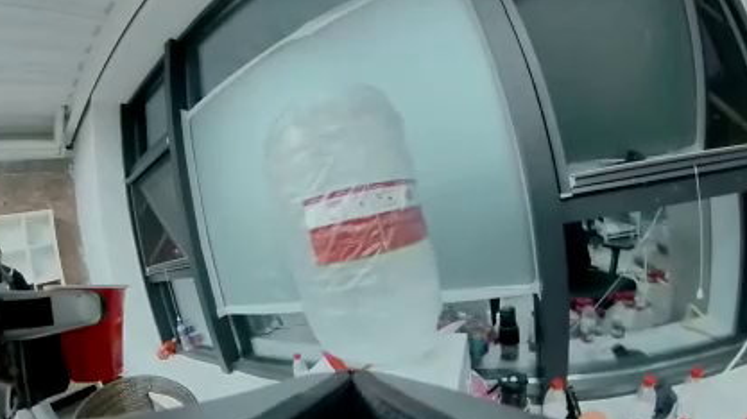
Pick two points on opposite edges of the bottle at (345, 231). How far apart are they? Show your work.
True size ~ 21.8 cm
Opposite edges: (286, 246), (421, 214)
Size in pixels = sqrt((421 - 286)**2 + (246 - 214)**2) = 139 px
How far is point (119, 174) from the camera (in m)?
1.847
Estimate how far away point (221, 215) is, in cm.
143.2
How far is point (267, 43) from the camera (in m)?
1.184
